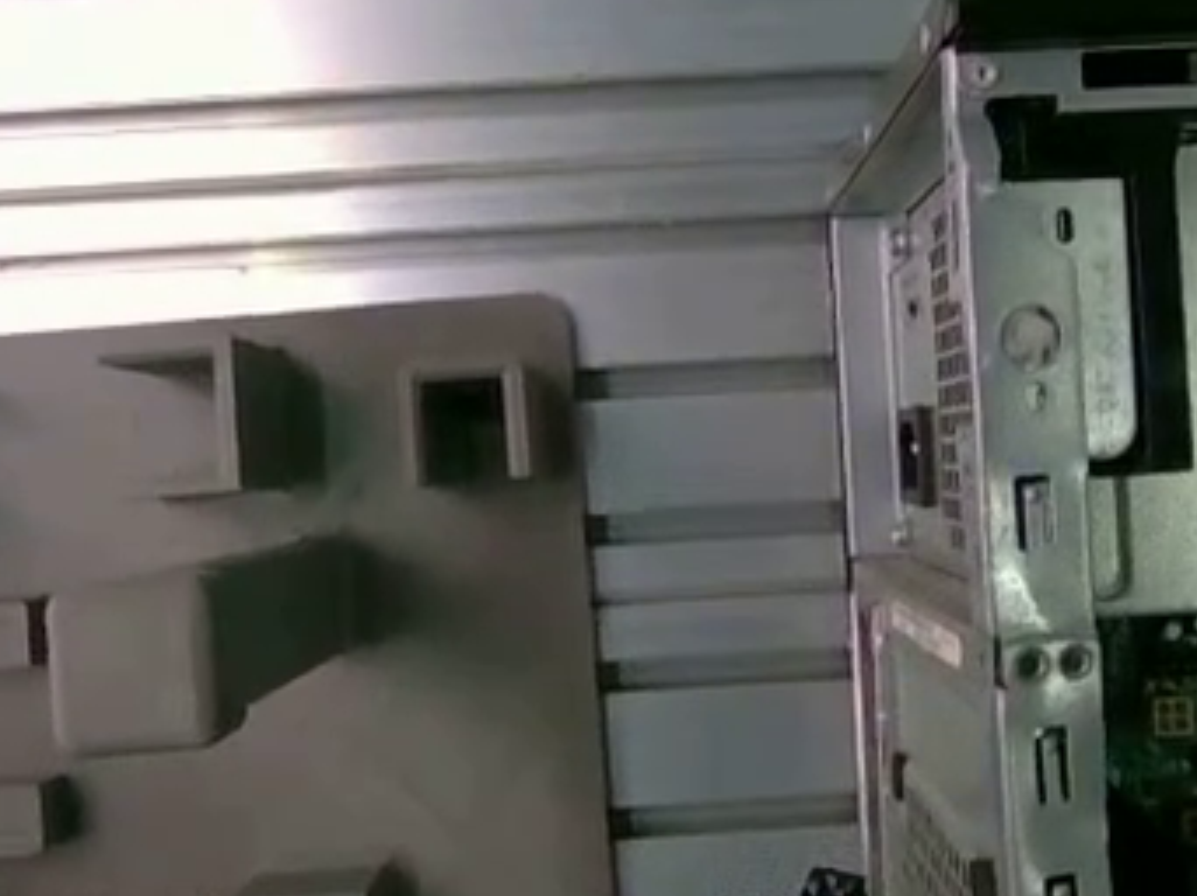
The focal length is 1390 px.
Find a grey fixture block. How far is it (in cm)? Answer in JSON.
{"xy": [197, 736], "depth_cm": 23.1}
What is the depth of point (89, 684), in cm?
23.0
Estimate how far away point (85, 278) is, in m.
0.377
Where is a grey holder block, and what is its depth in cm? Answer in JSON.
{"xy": [159, 663], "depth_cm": 23.1}
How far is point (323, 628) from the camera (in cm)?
34.3
